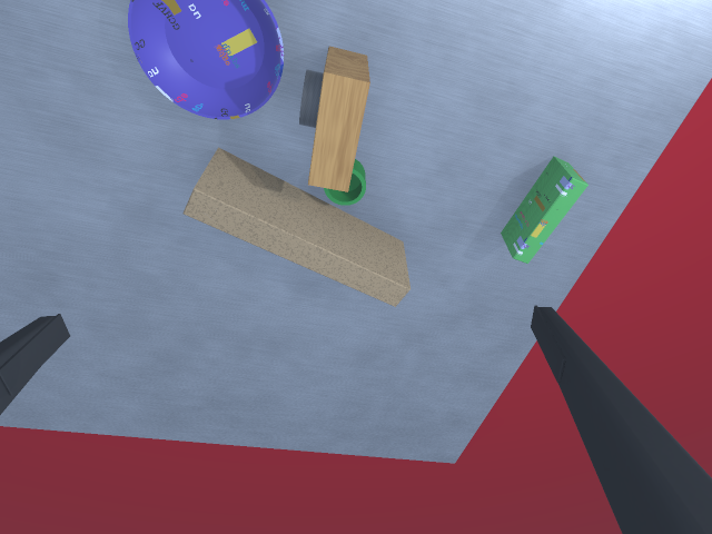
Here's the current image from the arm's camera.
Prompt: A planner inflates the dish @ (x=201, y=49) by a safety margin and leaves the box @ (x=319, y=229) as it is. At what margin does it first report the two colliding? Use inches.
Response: 1.3

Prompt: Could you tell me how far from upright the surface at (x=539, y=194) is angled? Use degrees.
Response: 0

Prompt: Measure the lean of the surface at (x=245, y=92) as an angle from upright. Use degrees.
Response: 43

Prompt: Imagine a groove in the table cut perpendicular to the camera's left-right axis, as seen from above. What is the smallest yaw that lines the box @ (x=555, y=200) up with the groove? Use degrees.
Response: 22

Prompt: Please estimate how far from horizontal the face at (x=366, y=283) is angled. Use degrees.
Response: 0

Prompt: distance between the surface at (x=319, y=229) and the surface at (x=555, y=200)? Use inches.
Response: 7.6

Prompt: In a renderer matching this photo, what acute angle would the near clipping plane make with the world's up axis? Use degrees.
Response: 53

